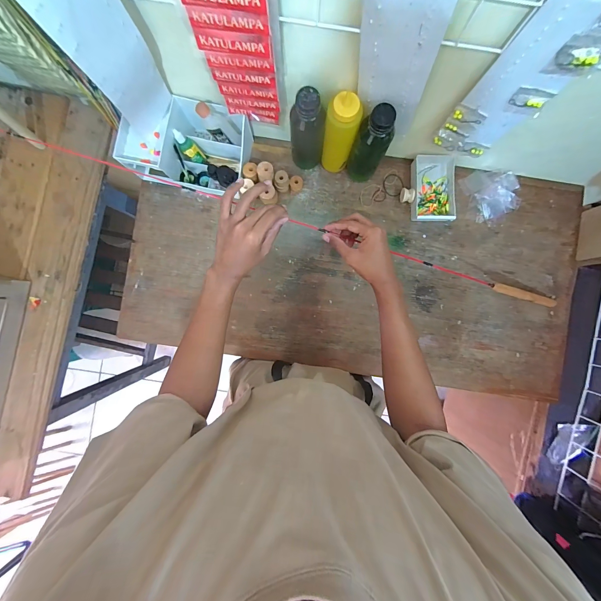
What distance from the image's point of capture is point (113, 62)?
0.38 metres

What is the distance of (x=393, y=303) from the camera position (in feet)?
1.40

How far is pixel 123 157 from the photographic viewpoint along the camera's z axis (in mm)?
551

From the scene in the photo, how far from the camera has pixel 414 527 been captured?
8.64 inches

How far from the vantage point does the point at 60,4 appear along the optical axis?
297 millimetres

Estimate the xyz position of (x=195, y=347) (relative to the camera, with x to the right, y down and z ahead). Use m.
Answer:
(-0.149, 0.066, 0.409)

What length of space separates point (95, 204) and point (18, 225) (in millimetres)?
146

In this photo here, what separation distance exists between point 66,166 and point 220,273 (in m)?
0.44

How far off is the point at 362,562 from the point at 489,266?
0.63 metres

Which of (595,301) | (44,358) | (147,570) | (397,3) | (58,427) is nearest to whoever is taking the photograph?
(147,570)

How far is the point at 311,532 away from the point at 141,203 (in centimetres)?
68.2

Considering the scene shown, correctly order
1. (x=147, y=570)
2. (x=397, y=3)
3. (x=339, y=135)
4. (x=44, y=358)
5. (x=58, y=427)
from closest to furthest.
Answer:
(x=147, y=570) < (x=397, y=3) < (x=339, y=135) < (x=44, y=358) < (x=58, y=427)

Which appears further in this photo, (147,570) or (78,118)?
(78,118)

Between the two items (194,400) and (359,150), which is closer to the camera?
(194,400)

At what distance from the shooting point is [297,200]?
63.7 cm

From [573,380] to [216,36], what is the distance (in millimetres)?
960

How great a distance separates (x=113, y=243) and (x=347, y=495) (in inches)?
47.03

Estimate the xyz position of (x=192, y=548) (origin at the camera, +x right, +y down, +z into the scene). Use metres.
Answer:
(-0.071, 0.163, 0.192)

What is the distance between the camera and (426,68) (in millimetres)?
378

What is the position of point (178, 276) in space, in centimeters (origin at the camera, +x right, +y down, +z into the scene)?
(-27.1, -5.5, 64.0)

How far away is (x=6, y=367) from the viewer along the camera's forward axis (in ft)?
1.77

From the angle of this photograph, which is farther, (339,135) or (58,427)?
(58,427)

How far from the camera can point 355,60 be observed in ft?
1.33
